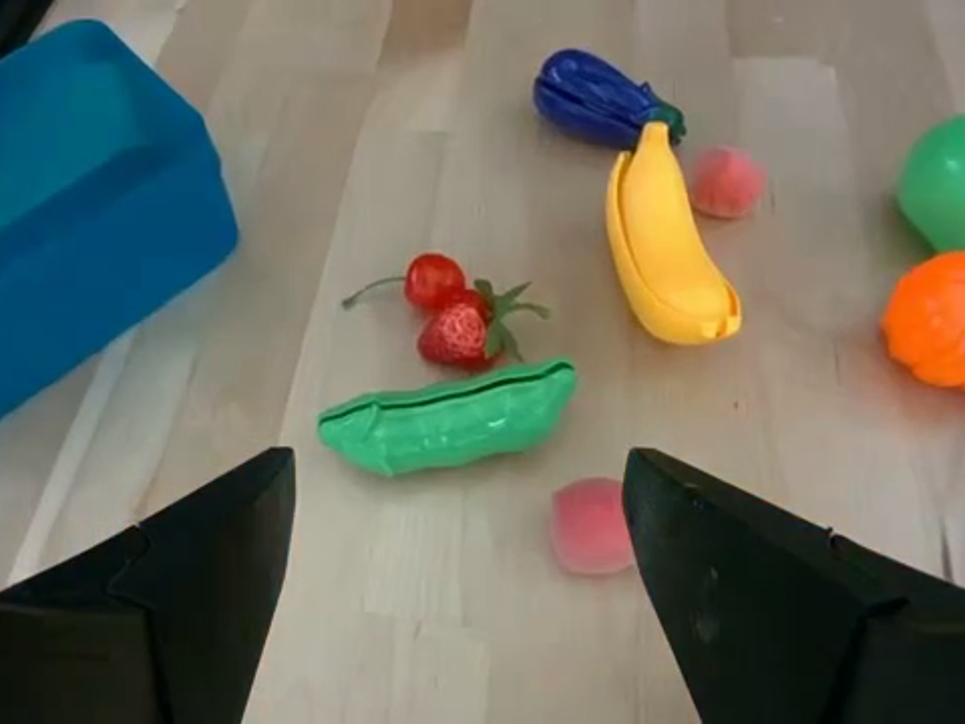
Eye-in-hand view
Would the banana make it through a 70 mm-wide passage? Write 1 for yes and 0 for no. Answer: 1
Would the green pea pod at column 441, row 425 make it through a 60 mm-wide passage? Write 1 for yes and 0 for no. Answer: 1
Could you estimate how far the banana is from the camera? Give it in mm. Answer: 230 mm
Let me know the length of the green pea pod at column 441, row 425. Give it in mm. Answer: 85 mm
